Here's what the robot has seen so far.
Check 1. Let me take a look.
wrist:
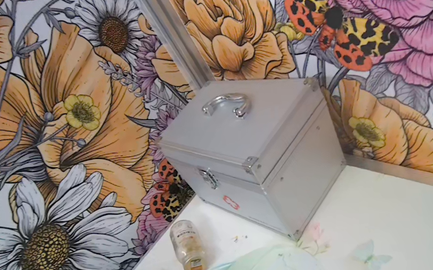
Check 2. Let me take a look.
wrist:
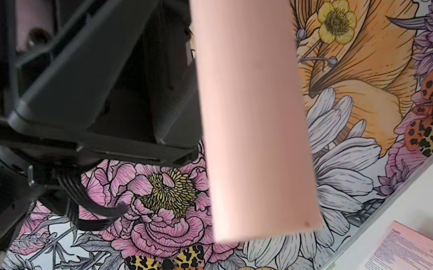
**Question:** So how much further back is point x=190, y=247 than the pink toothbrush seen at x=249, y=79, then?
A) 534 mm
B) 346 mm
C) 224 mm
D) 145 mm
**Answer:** A)

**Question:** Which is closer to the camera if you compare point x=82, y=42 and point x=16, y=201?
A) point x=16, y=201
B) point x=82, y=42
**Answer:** B)

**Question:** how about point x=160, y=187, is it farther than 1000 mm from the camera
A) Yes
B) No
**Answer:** B)

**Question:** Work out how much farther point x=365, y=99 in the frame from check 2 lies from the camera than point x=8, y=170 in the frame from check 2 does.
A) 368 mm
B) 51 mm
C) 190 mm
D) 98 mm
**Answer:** A)

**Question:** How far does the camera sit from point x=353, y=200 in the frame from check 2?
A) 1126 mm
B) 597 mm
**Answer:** B)

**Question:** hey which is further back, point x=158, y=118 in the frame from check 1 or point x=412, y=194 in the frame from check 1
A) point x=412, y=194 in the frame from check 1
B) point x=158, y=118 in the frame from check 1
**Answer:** B)

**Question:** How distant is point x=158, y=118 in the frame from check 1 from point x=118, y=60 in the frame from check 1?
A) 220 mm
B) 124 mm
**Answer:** B)

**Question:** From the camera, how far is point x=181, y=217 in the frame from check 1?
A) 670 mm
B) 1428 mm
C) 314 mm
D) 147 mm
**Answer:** A)

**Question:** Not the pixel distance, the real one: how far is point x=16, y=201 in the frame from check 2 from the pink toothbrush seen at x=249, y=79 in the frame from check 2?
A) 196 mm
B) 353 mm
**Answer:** A)

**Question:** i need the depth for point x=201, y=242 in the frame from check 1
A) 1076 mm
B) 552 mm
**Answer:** B)

